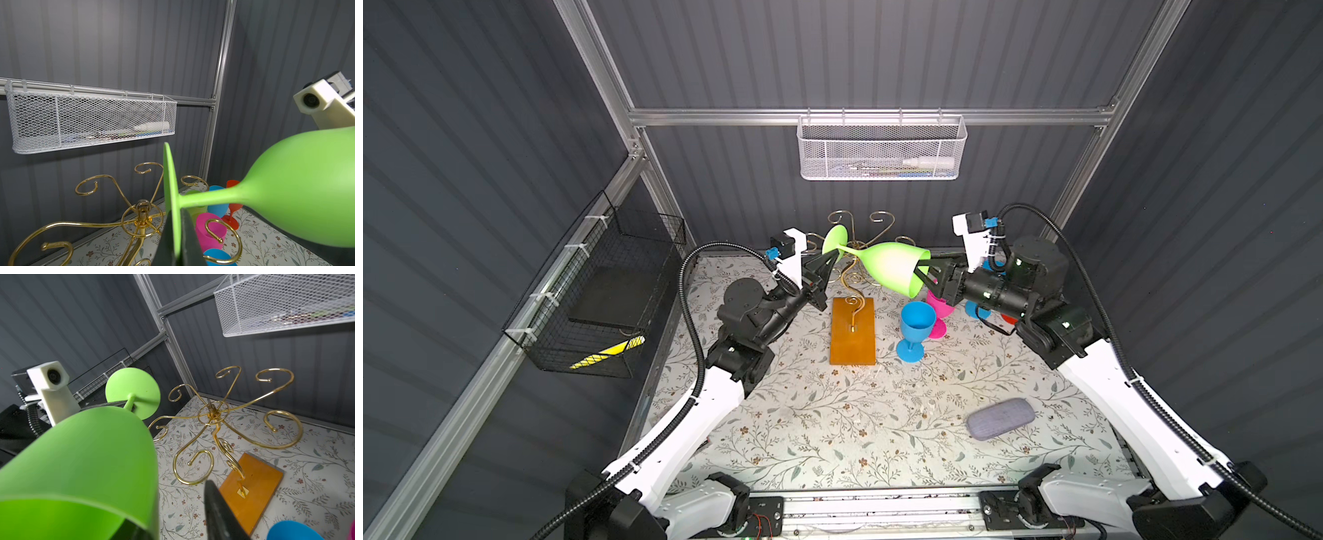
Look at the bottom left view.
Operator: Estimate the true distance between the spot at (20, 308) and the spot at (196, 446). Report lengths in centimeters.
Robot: 75.6 cm
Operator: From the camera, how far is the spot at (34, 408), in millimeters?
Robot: 217 mm
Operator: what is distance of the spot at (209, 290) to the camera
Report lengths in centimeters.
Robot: 47.3 cm
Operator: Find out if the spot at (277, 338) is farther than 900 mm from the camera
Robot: no
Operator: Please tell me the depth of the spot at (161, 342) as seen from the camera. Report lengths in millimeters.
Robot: 786 mm
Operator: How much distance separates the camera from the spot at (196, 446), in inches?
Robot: 25.3 in
